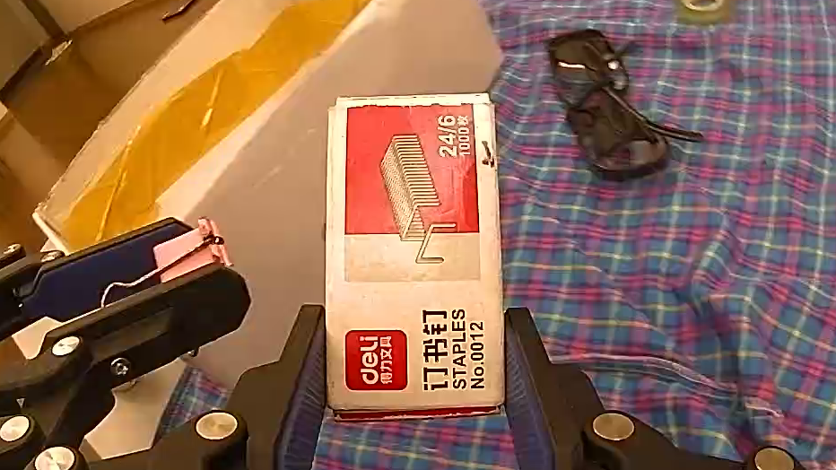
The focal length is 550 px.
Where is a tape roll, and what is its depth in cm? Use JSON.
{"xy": [700, 1], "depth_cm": 36.7}
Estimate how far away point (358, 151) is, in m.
0.121
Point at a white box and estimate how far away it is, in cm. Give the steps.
Pixel: (411, 244)
Edges: (407, 96), (416, 414)
Size in the image = sqrt((416 - 407)^2 + (414 - 96)^2) = 318 px
Real size ≈ 6.9 cm
Depth = focal length * real size / size in the image = 550 * 6.9 / 318 = 11.9 cm
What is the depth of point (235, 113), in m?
0.488
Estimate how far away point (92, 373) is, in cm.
10.3
